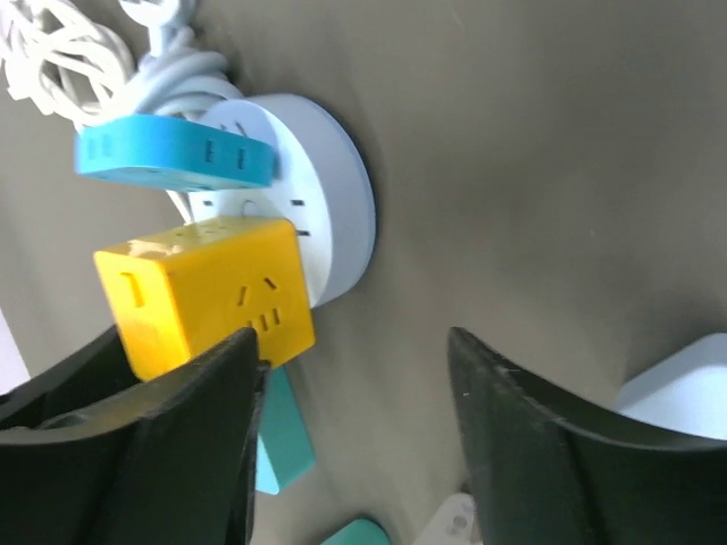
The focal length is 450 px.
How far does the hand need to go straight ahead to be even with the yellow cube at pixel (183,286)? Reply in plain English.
1.3 centimetres.
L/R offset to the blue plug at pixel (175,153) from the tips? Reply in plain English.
5.7 centimetres left, approximately.
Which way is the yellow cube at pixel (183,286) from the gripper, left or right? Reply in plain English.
For the yellow cube at pixel (183,286), it's left.
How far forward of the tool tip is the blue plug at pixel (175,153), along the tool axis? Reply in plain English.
Looks like 4.3 centimetres.
